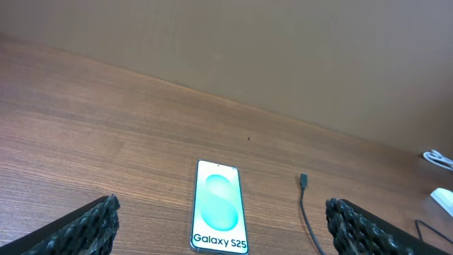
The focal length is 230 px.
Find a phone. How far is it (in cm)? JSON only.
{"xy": [219, 229], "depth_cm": 27.5}
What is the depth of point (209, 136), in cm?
44.8
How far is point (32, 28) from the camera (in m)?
0.521
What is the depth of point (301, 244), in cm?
30.5
